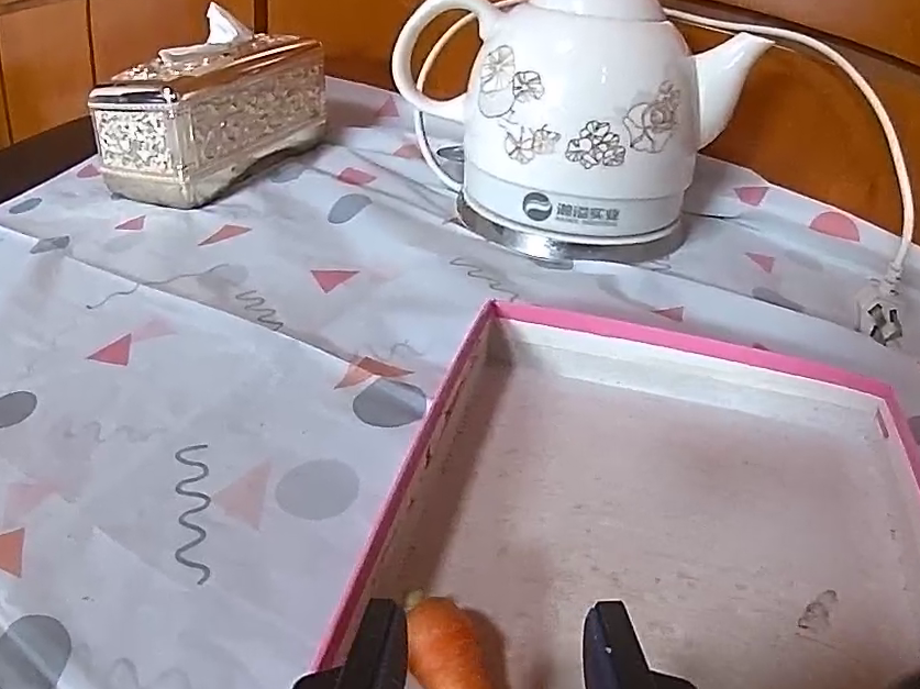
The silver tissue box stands 10.1 centimetres high.
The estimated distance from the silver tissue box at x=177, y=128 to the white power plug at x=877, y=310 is 47.3 centimetres.
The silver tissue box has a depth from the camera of 39.5 centimetres.
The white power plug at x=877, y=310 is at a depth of 35.6 centimetres.
